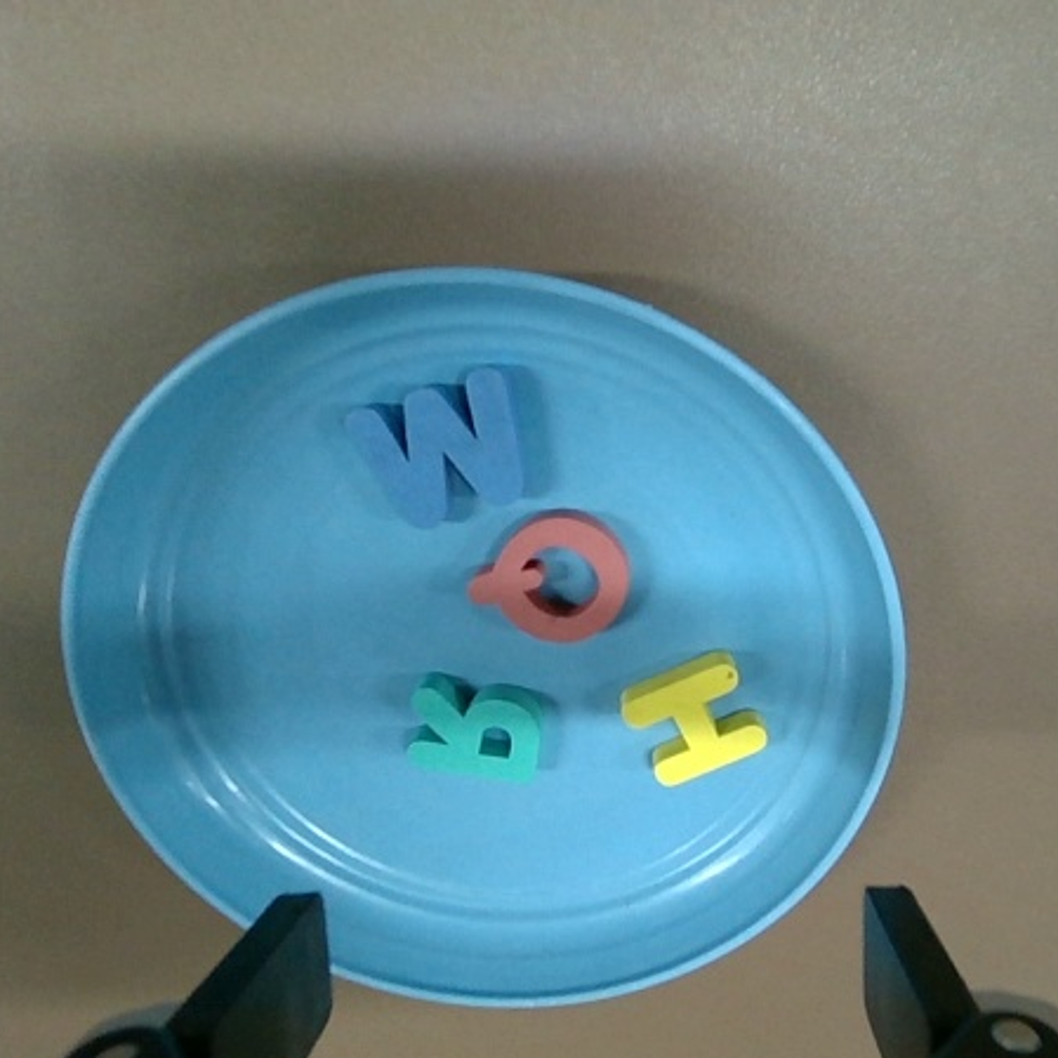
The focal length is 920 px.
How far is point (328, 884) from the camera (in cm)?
25.3
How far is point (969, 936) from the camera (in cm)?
27.7
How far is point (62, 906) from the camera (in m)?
0.270
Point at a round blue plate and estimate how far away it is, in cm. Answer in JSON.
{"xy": [182, 776], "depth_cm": 23.5}
